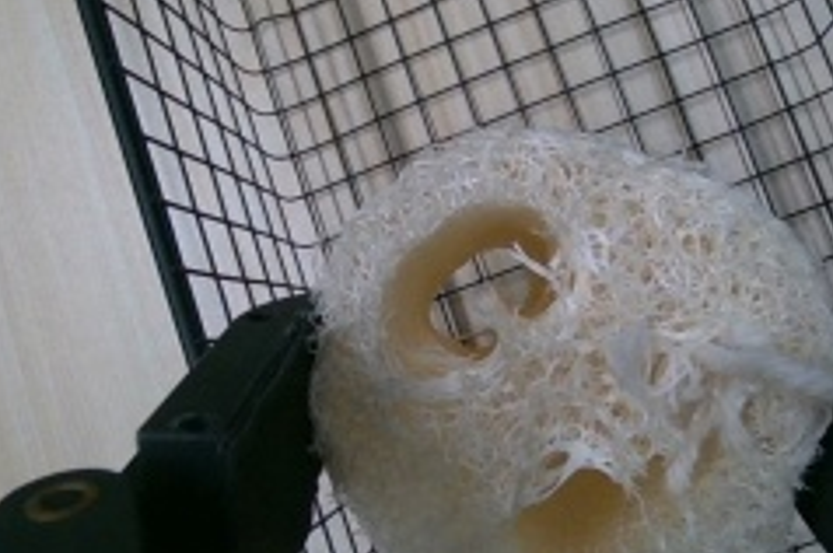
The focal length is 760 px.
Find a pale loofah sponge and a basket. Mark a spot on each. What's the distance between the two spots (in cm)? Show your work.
Pale loofah sponge: pixel (572, 449), depth ≈ 7.9 cm
Basket: pixel (761, 19), depth ≈ 19.9 cm
Difference across the image ≈ 10.9 cm
Depth difference = 19.9 - 7.9 = 12.0 cm
Total distance = √(difference across the image² + depth difference²) = √(10.9² + 12.0²) = 16.2 cm
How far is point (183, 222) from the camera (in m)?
0.218
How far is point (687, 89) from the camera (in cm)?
20.1
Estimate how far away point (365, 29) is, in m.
0.213
